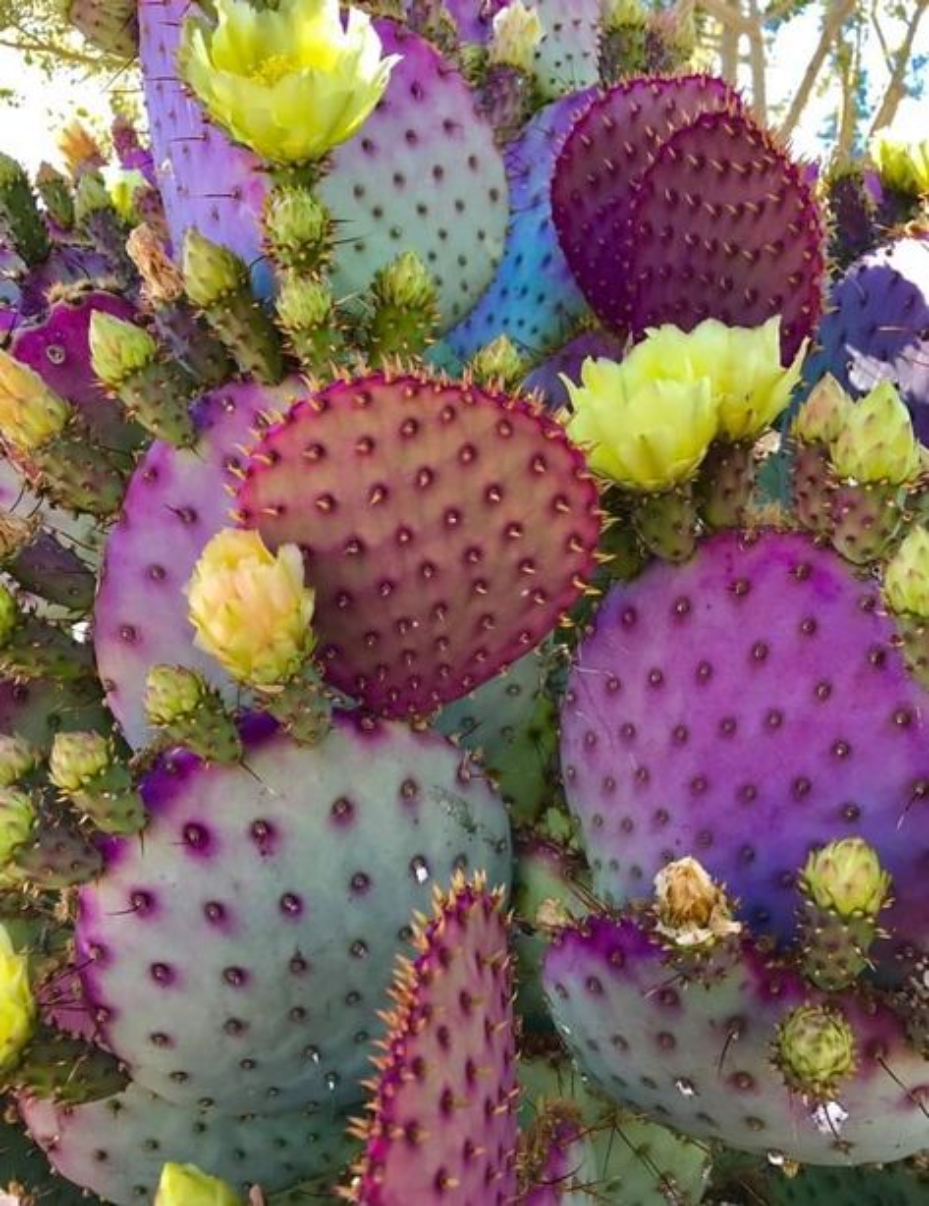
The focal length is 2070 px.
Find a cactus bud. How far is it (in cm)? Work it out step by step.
Location: (252, 607)
Endpoints: (226, 529), (277, 684)
Size in the image = sqrt((277 - 226)^2 + (684 - 529)^2) = 163 px
True size: about 6.4 cm
Distance = focal length * true size / size in the image = 2070 * 6.4 / 163 = 81.3 cm
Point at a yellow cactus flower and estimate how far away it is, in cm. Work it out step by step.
Location: (725, 370)
Endpoints: (643, 340), (788, 393)
Size in the image = sqrt((788 - 643)^2 + (393 - 340)^2) = 154 px
True size: about 6.5 cm
Distance = focal length * true size / size in the image = 2070 * 6.5 / 154 = 87.4 cm
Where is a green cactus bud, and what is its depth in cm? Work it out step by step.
Location: (876, 440)
Endpoints: (869, 482), (888, 382)
Size in the image = sqrt((888 - 869)^2 + (482 - 382)^2) = 102 px
True size: about 4.2 cm
Distance = focal length * true size / size in the image = 2070 * 4.2 / 102 = 85.2 cm
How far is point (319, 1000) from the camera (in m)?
0.888
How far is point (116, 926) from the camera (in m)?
0.854
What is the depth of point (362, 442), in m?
0.819
